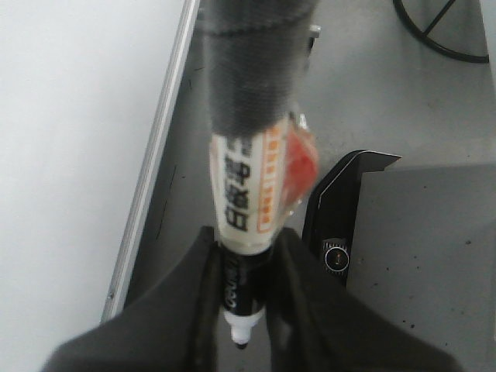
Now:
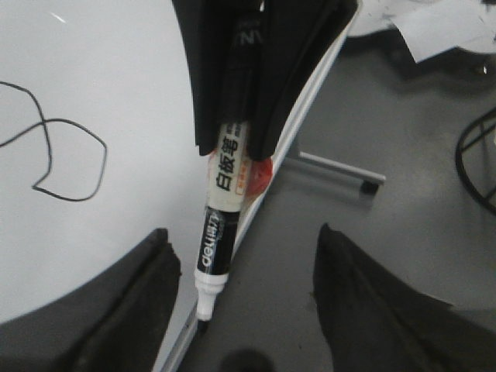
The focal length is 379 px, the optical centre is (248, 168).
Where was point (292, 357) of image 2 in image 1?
hidden
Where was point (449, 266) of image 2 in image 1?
[391, 112]
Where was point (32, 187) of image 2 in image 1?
out of view
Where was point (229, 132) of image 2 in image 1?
moved
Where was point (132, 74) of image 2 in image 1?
out of view
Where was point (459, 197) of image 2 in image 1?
[396, 35]
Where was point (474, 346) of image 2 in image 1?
on the gripper
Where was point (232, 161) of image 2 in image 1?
moved
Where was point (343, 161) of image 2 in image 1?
hidden
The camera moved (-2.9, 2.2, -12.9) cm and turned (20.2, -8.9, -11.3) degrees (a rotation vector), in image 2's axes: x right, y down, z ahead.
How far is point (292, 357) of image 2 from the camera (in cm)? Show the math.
In image 1: hidden, so can't triangulate
Estimated depth: about 100.4 cm
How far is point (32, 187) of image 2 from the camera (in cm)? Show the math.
In image 1: out of view, so can't triangulate
Estimated depth: about 30.7 cm
